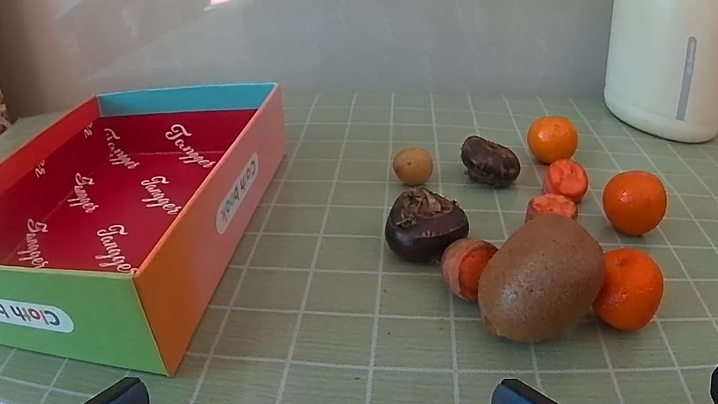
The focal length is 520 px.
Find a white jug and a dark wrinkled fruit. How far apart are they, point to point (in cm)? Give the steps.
White jug: pixel (673, 28), depth ≈ 35.3 cm
Dark wrinkled fruit: pixel (425, 224), depth ≈ 28.0 cm
Offset across the image ≈ 31.4 cm
Depth offset = 35.3 − 28.0 = 7.3 cm
Distance = √(offset across the image² + depth offset²) = √(31.4² + 7.3²) = 32.2 cm
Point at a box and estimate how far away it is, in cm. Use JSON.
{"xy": [95, 245], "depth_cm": 32.4}
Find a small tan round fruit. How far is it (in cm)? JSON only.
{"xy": [413, 163], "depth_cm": 34.9}
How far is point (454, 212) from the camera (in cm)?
28.5
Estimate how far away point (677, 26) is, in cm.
35.0
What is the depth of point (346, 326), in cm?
25.4
